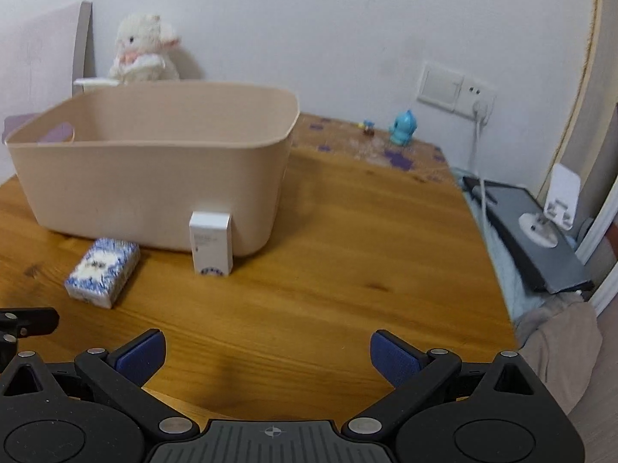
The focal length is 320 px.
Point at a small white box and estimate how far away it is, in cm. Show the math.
Location: (212, 243)
Edges: (191, 244), (231, 242)
Span in the image = sqrt((231 - 191)^2 + (244 - 242)^2) = 40 px
Actual span: about 3.4 cm
Depth = focal length * actual span / span in the image = 320 * 3.4 / 40 = 27.2 cm
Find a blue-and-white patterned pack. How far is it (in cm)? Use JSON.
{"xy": [103, 273], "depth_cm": 24.8}
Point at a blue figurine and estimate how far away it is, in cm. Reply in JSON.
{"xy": [401, 129], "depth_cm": 55.7}
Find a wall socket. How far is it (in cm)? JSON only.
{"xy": [455, 92], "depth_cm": 53.3}
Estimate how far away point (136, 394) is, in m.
0.068
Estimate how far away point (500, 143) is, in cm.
57.3
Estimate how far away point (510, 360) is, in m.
0.075
